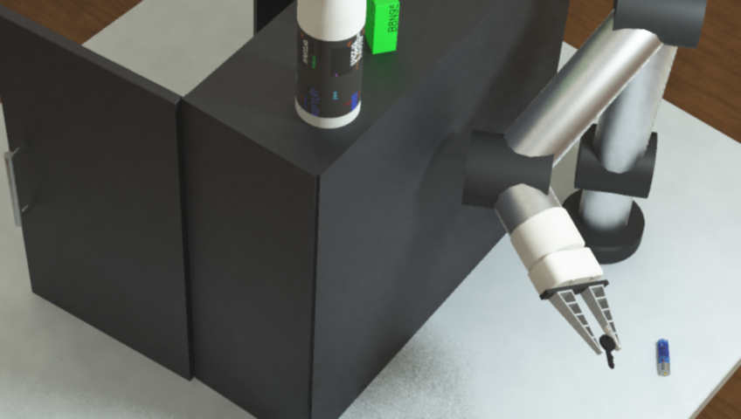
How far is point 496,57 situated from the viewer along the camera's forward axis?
80.74 inches

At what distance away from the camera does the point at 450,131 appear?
2.043 metres

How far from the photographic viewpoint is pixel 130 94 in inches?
74.15

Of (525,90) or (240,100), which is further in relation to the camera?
(525,90)

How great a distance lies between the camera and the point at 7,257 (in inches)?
92.55

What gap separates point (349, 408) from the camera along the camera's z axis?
87.40 inches

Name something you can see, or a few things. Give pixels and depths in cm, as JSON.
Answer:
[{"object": "key", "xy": [609, 346], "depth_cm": 194.1}]

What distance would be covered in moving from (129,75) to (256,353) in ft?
1.325

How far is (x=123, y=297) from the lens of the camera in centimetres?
218.3

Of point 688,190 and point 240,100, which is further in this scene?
point 688,190

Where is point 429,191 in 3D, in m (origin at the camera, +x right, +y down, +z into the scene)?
(0.069, -0.021, 2.083)

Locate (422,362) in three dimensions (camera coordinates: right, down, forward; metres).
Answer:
(0.066, 0.196, 2.270)

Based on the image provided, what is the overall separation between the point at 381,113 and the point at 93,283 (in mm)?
532

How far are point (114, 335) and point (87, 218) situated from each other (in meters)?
0.217

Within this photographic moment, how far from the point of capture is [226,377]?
218.5 centimetres

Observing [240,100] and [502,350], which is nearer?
[240,100]

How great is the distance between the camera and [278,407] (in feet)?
7.055

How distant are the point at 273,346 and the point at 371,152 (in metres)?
0.310
